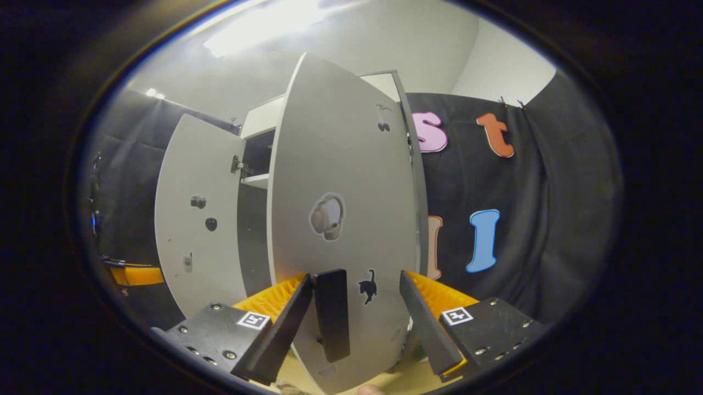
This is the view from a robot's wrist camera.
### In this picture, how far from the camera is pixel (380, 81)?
Pixel (380, 81) sits about 34.9 centimeters away.

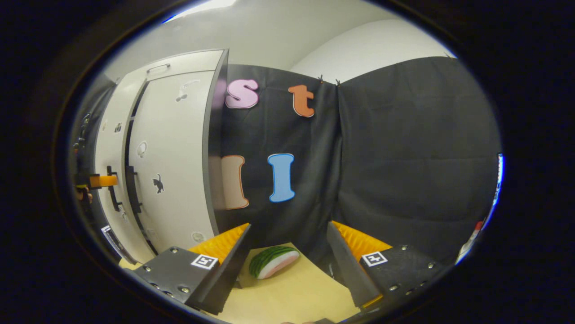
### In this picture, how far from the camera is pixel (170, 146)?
Pixel (170, 146) sits about 26.4 centimeters away.

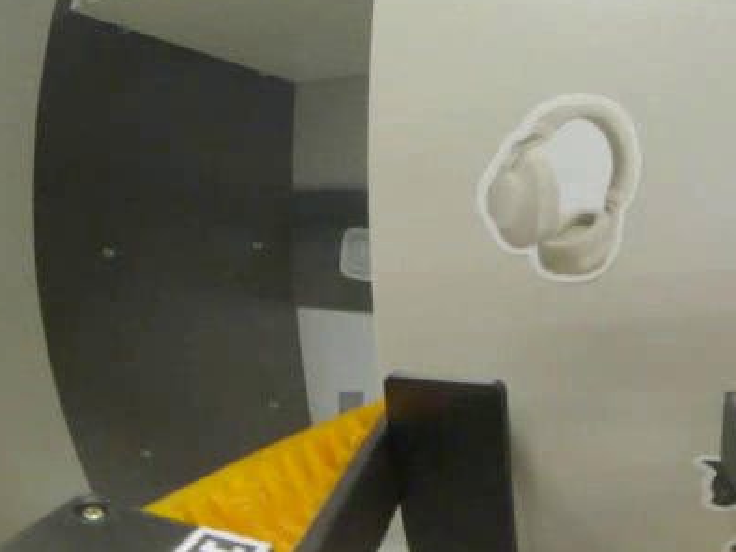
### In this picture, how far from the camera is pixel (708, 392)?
Pixel (708, 392) sits about 13.4 centimeters away.

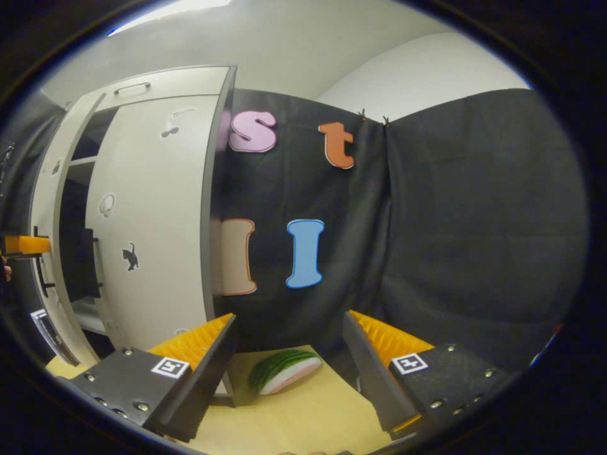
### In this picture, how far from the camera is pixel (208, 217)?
Pixel (208, 217) sits about 30.3 centimeters away.

